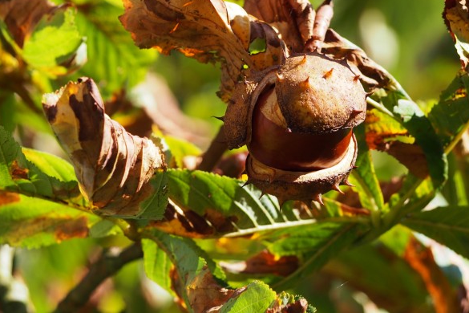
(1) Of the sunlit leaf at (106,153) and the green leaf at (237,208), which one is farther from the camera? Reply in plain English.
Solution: The green leaf, I'd say.
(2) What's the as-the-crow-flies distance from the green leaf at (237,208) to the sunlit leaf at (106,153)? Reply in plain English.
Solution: 3.6 inches
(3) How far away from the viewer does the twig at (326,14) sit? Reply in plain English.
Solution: I'd estimate 18.6 inches.
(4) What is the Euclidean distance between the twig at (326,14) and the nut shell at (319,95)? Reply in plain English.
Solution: Looks like 2.3 inches.
